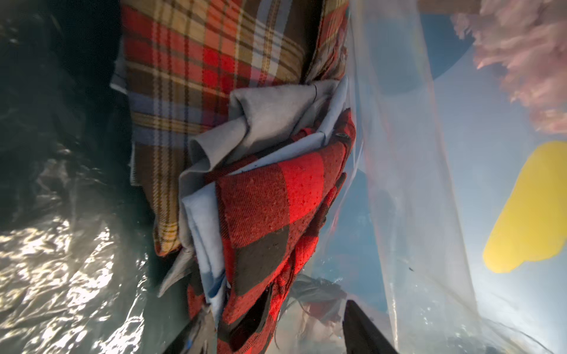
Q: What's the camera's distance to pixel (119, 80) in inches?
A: 3.4 inches
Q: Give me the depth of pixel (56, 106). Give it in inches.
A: 3.2 inches
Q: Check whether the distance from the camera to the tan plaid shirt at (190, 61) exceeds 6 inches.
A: no
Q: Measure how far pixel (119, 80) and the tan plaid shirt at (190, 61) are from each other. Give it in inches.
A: 1.3 inches
